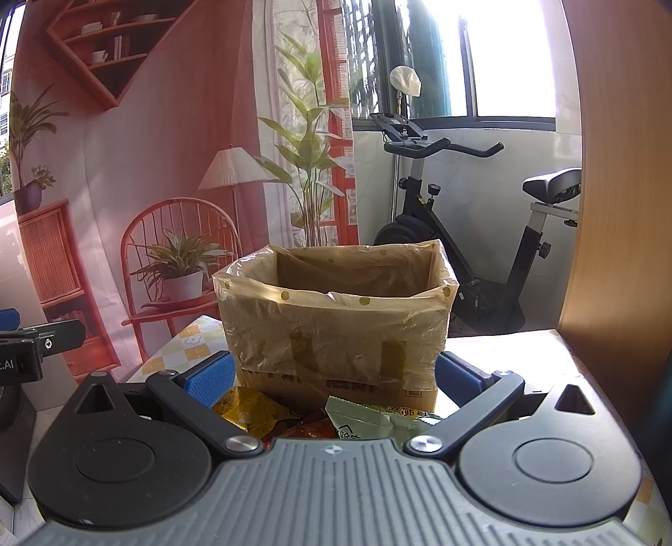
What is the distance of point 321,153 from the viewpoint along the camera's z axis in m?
1.09

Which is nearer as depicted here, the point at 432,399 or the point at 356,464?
the point at 356,464

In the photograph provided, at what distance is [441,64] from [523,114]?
1.886 feet

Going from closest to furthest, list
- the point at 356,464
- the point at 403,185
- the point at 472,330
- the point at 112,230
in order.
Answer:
1. the point at 356,464
2. the point at 112,230
3. the point at 472,330
4. the point at 403,185

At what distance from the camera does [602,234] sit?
1.467 feet

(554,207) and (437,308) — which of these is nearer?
(437,308)

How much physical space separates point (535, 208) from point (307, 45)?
38.25 inches

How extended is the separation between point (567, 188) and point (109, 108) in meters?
1.35

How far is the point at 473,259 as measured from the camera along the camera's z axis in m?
1.37

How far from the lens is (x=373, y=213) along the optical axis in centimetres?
158.3

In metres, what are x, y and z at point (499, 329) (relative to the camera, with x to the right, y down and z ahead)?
(0.603, 0.206, 1.031)

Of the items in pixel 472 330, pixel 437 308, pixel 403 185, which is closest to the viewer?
pixel 437 308

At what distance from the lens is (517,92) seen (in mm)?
1034

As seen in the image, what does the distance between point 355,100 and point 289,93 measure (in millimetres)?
762

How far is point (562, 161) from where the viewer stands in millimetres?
894

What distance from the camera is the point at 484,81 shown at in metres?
1.16

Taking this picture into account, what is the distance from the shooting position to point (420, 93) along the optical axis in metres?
1.52

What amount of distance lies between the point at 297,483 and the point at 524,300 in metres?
1.39

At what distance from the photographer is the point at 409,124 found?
1285mm

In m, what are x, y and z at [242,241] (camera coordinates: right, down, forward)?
(-0.317, -0.106, 1.030)

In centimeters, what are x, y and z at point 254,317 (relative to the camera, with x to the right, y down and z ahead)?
(-10.2, 5.5, 38.1)

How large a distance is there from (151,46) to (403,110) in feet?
4.48
